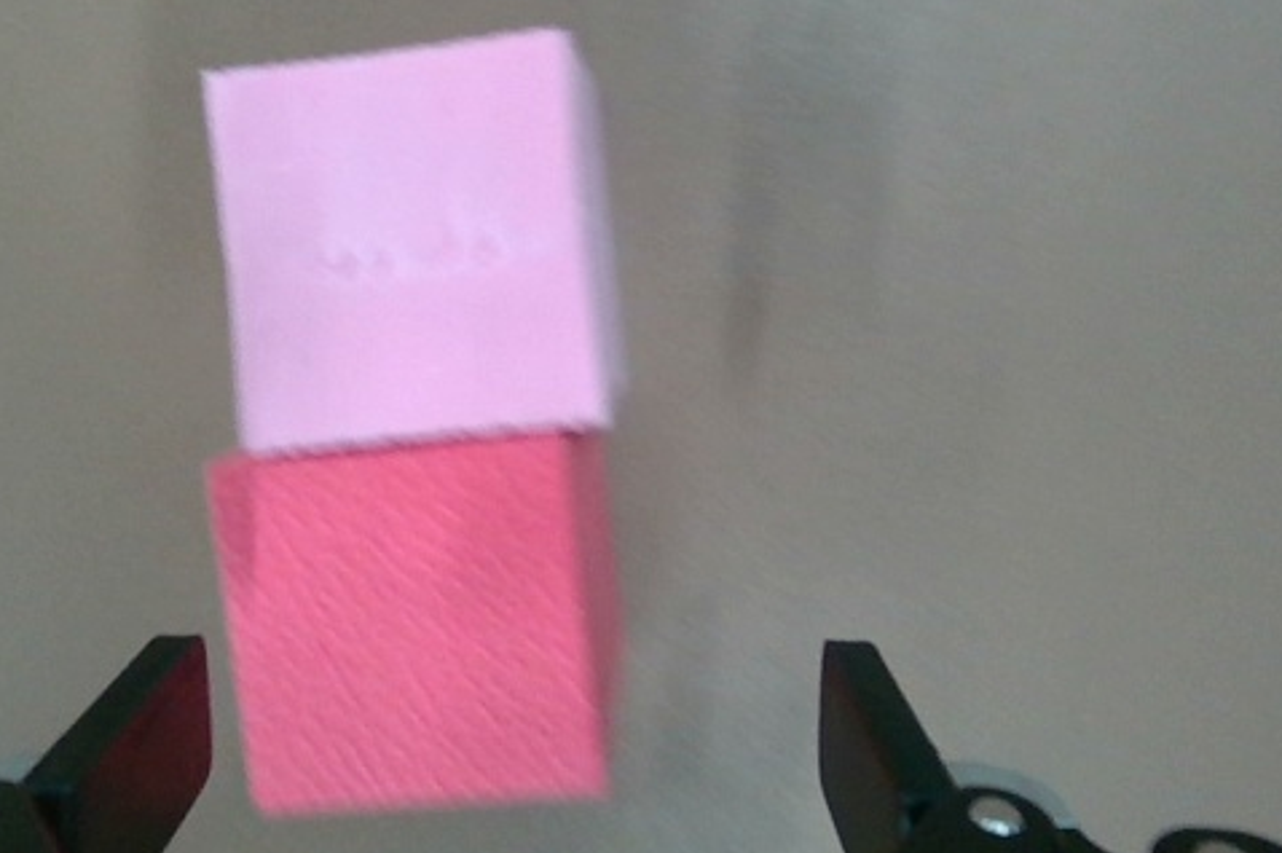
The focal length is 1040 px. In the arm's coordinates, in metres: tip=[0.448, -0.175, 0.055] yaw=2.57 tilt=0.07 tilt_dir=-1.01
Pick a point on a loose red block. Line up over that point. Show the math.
Loose red block: at (411, 623)
Where the gripper would land: (517, 690)
Gap right in the picture ≈ -0.016 m
Gap up in the picture ≈ 0.011 m
Picture right, in the arm's axes = (cos(yaw), sin(yaw)) = (cos(2.57), sin(2.57)) = (-0.841, 0.541)
Picture up, in the arm's axes = (-sin(yaw), cos(yaw)) = (-0.541, -0.841)
Move = gap right × picture right + gap up × picture up = -0.016 × (-0.841, 0.541) + 0.011 × (-0.541, -0.841) = (0.008, -0.018) m
Target = tip + move = (0.448, -0.175) + (0.008, -0.018) = (0.456, -0.193) m
Distance to move = √(0.008² + (-0.018)²) = 0.01970 m
Lined up to begin with (within 0.02 m)? 0.01970 < 0.02, so yes
